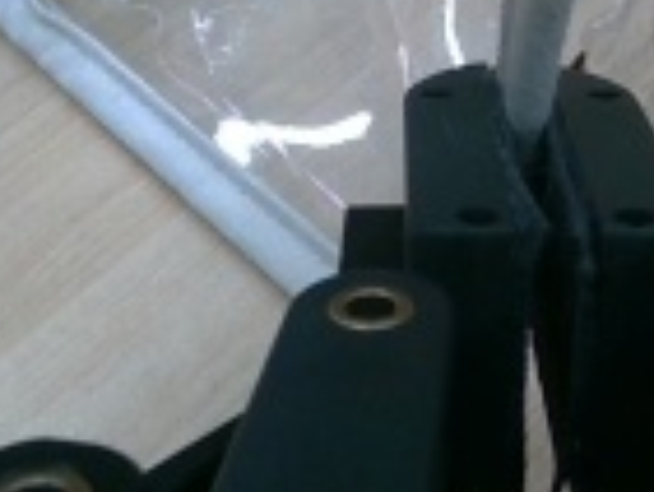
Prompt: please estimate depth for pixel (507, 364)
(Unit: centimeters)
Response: 8.5 centimeters

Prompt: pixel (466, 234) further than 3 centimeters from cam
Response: Yep

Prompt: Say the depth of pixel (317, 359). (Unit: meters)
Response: 0.073 meters

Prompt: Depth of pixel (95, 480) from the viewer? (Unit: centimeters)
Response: 6.6 centimeters

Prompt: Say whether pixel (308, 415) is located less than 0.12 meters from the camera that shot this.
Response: Yep

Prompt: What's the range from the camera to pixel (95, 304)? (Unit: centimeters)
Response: 16.8 centimeters

